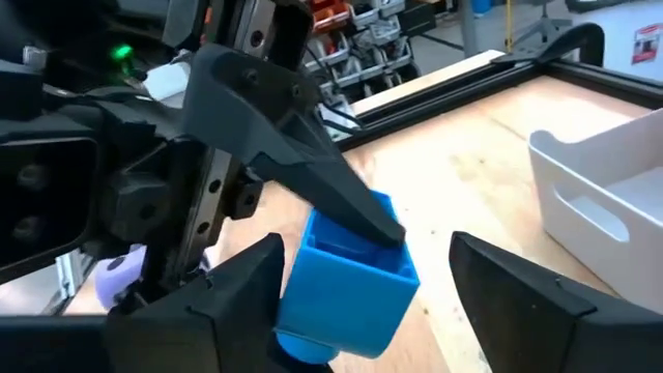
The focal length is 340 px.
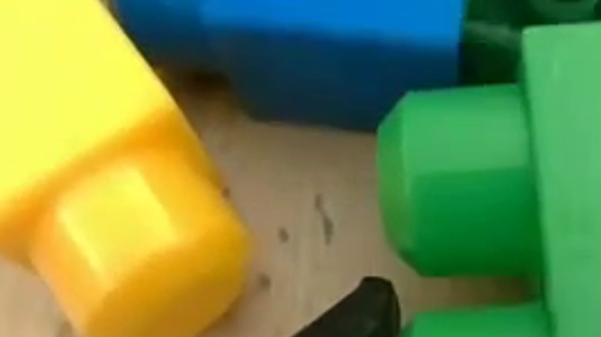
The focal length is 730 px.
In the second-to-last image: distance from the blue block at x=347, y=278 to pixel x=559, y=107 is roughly 43.7 centimetres
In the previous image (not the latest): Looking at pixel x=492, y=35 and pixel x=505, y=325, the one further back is pixel x=492, y=35.
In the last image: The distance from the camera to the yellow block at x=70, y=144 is 10.6 centimetres.
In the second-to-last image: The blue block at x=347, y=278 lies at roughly 9.0 centimetres from the camera.
